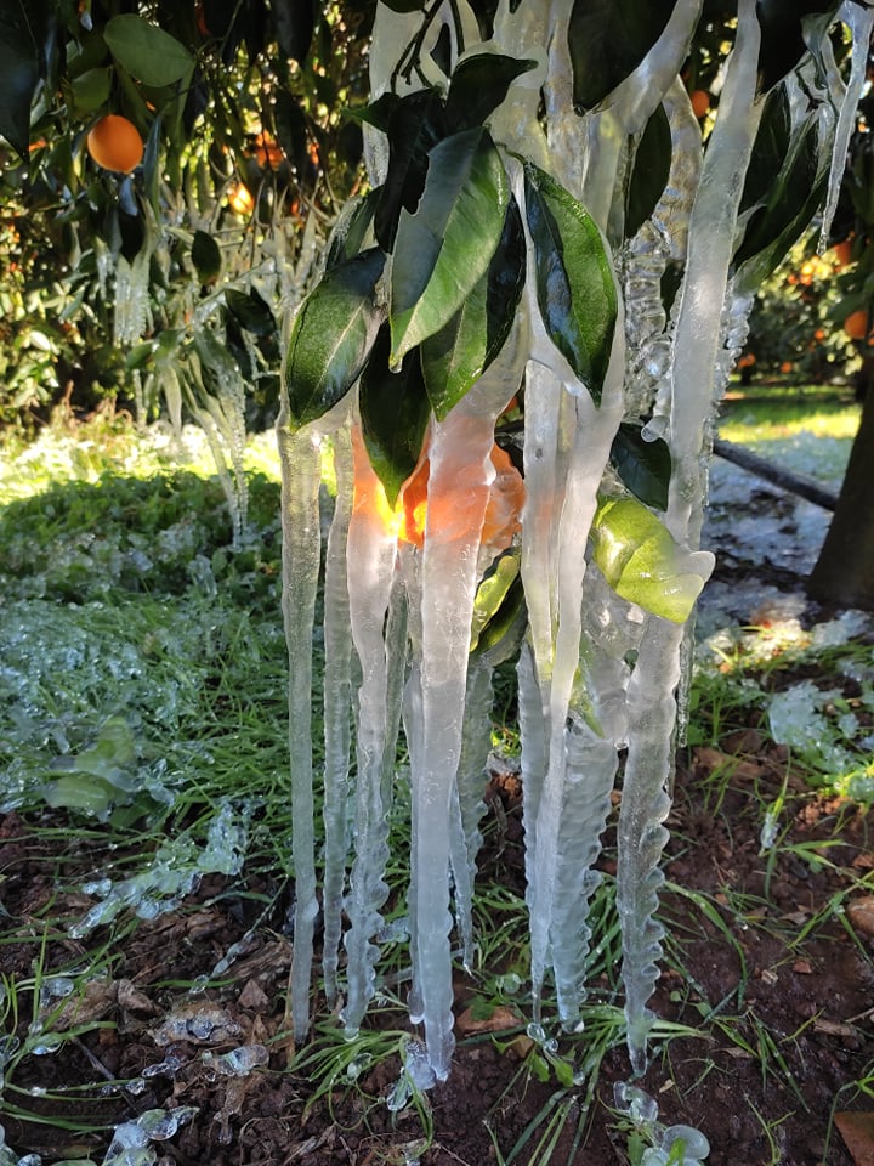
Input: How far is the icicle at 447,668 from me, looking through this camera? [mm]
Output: About 643mm.
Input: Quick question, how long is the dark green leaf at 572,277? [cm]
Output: That's around 11.0cm.
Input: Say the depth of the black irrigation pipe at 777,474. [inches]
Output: Estimated at 118.2in.
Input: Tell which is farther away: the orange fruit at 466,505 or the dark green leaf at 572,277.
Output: It would be the orange fruit.
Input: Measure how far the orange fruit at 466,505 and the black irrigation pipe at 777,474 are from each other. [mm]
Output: It's about 2600mm.
